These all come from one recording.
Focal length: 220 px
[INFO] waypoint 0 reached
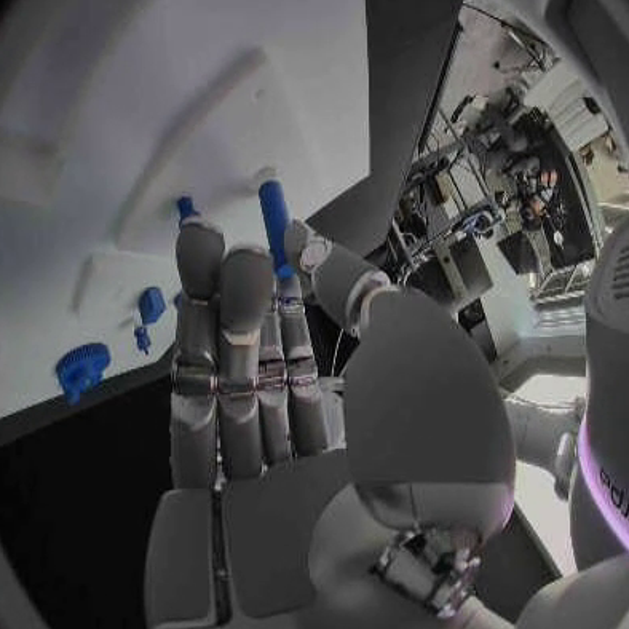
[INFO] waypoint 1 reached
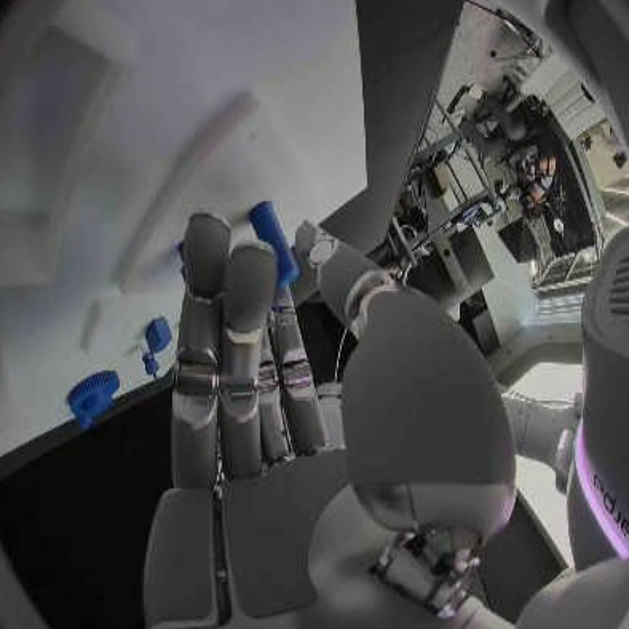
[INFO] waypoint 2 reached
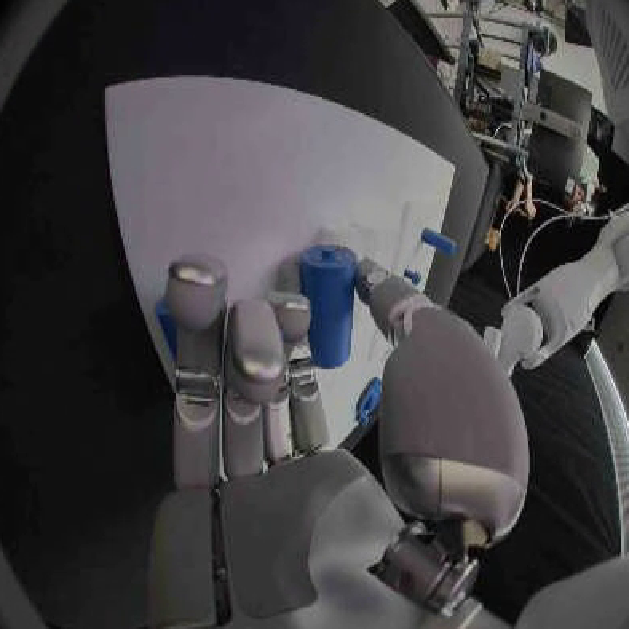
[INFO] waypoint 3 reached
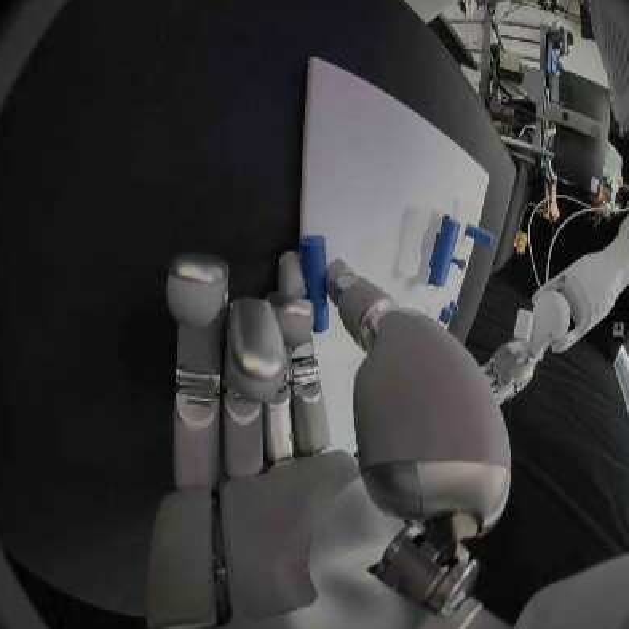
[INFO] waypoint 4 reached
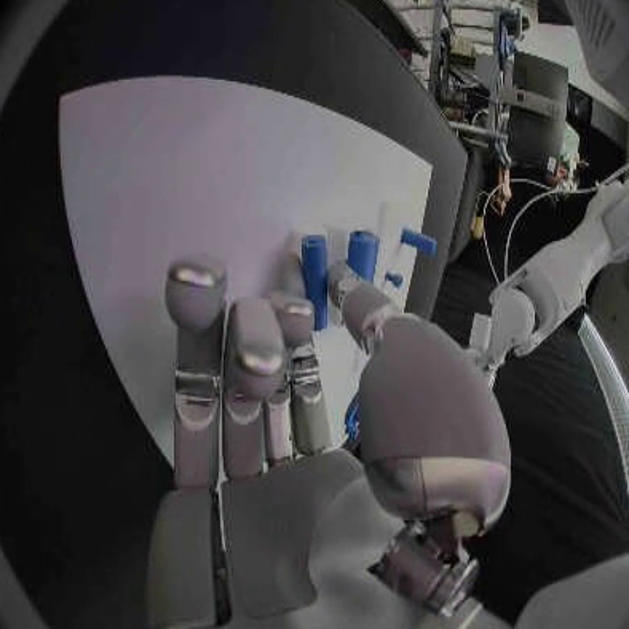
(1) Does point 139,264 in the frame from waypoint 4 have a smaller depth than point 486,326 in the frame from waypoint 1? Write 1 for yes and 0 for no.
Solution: 1
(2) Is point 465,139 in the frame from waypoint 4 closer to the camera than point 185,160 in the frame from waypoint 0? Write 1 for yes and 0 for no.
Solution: 0
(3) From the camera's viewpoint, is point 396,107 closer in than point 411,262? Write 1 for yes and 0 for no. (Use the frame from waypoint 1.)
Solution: 1
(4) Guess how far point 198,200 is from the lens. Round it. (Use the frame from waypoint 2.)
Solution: 8 centimeters.
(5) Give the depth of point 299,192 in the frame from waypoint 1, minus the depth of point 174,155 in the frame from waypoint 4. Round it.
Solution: 8 centimeters.
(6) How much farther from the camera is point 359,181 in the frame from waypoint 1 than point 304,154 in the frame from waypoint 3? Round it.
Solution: 8 centimeters.
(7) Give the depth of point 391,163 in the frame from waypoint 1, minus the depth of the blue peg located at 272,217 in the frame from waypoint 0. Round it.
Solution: 7 centimeters.
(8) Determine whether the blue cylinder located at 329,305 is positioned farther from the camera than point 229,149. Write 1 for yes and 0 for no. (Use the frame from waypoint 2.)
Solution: 1
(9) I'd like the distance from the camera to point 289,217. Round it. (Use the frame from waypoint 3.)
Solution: 12 centimeters.
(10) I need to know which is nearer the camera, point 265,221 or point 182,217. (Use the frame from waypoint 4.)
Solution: Point 182,217.
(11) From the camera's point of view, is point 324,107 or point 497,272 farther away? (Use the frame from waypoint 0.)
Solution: Point 497,272.
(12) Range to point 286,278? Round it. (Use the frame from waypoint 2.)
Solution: 14 centimeters.
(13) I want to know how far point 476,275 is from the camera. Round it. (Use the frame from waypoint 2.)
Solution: 234 centimeters.
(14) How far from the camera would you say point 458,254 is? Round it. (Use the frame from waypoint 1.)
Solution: 107 centimeters.
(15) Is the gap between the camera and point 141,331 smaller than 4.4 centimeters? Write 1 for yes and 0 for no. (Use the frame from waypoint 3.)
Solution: 0
